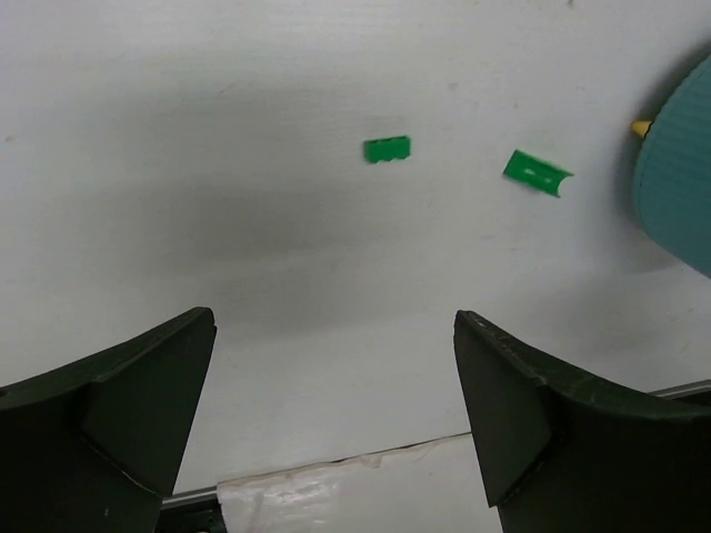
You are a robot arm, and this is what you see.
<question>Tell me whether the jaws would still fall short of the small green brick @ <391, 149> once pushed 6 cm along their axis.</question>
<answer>yep</answer>
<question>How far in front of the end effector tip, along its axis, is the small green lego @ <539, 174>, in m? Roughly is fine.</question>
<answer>0.13</answer>
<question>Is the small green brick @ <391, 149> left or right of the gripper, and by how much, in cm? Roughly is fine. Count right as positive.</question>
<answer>+3</answer>
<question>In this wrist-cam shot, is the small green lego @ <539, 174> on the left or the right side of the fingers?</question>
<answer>right</answer>
